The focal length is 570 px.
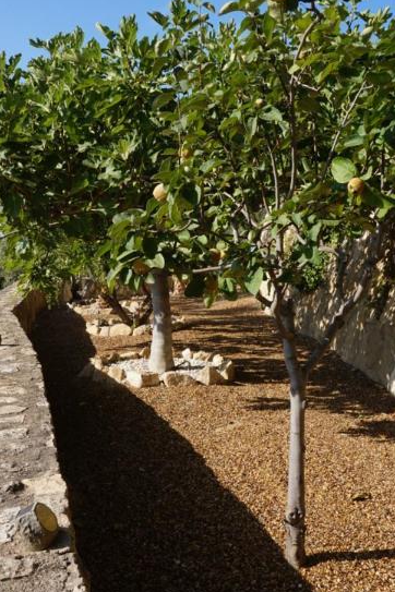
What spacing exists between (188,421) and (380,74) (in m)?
4.36

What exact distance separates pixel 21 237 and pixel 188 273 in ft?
10.4

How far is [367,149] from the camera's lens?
2.97m

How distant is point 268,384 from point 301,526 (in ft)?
13.1

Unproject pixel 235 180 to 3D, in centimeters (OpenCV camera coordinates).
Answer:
(26, -79, 383)

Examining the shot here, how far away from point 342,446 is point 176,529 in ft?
6.68

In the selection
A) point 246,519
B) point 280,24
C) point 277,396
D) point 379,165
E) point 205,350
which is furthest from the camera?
point 205,350

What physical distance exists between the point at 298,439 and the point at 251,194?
171 cm

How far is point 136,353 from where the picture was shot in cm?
885

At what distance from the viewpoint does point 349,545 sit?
3.63 m

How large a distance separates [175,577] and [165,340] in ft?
14.7

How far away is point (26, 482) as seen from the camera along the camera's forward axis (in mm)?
2971

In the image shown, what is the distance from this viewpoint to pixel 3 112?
13.4 ft

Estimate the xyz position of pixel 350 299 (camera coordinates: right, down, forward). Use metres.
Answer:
(1.00, 0.02, 3.66)

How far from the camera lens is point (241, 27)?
2.61 metres

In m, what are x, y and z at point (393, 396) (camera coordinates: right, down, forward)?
(2.29, 1.17, 6.56)

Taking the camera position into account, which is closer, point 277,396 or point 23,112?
point 23,112

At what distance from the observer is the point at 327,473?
15.2 ft

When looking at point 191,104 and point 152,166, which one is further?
point 152,166

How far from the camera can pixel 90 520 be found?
13.1 ft

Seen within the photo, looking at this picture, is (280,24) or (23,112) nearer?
(280,24)

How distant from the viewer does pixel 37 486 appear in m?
2.92

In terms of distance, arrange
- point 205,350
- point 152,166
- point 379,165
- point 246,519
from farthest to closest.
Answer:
point 205,350 > point 152,166 > point 246,519 > point 379,165
